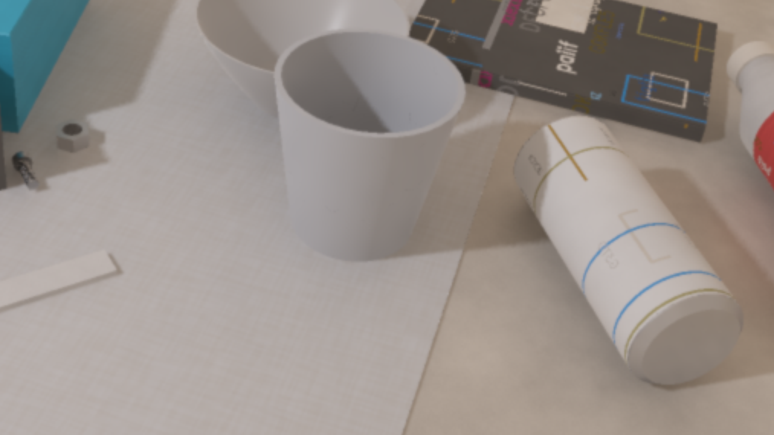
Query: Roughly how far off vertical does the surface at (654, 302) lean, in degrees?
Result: 48 degrees.
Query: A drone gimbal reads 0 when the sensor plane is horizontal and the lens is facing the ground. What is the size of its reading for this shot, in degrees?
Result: 50 degrees.
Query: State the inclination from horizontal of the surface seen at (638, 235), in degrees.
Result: 18 degrees.
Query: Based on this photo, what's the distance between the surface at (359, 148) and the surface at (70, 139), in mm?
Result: 173 millimeters.
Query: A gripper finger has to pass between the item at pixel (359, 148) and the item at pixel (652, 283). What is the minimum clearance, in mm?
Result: 47 millimeters.
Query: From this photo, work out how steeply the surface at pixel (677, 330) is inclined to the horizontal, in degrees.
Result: 89 degrees.
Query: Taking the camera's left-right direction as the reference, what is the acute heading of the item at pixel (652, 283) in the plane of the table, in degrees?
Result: 73 degrees.
